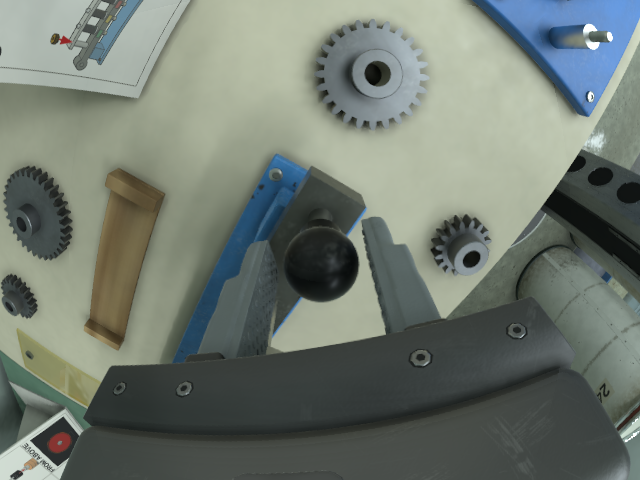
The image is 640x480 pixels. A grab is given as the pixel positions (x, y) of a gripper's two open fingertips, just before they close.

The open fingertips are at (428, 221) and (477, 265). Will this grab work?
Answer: Yes

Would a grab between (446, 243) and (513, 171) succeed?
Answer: No

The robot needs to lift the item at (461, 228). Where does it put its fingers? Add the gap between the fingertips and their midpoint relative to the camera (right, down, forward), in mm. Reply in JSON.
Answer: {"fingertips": [[429, 275], [489, 210]], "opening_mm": 78, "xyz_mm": [119, 3, 256]}

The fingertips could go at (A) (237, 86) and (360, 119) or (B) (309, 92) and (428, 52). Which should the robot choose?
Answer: B

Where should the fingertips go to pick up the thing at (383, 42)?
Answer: [[307, 57], [430, 95]]

